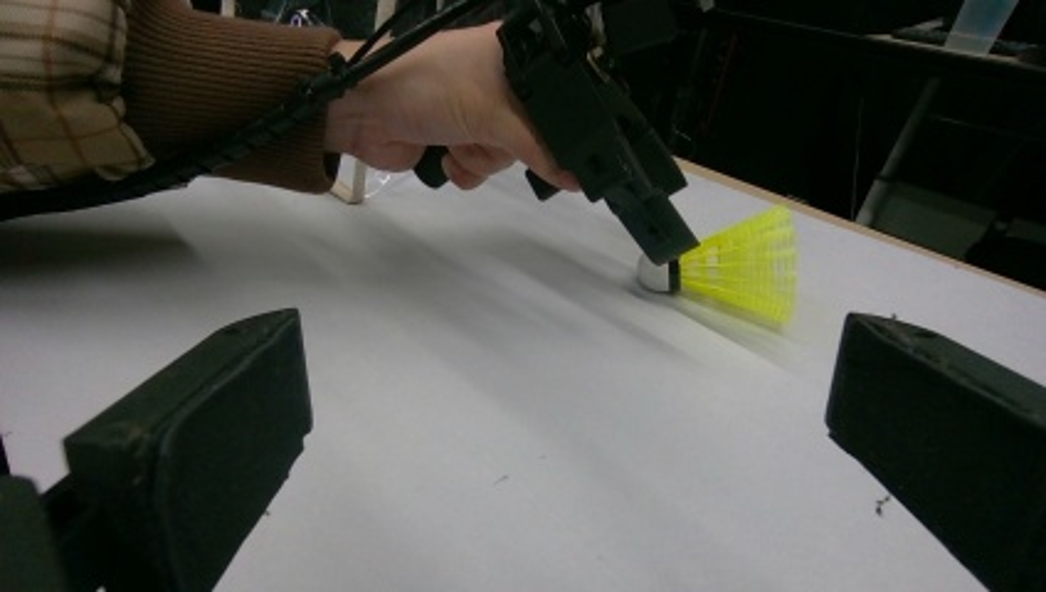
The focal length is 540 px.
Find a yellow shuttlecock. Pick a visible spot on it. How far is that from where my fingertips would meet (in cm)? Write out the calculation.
Where the fingertips would meet: pixel (564, 336), depth: about 11.2 cm
Yellow shuttlecock: pixel (736, 272), depth: about 28.1 cm
Ahead = object depth - fingertip depth = 28.1 - 11.2 = 16.9 cm
Right of the fingertips: about 10.5 cm
Down from the fingertips: about -2.1 cm
Total distance = sqrt(ahead^2 + right^2 + down^2) = sqrt(16.9^2 + 10.5^2 + (-2.1)^2) = 20.0 cm
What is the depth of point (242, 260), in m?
0.28
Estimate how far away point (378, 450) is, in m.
0.19
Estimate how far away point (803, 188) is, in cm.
176.8
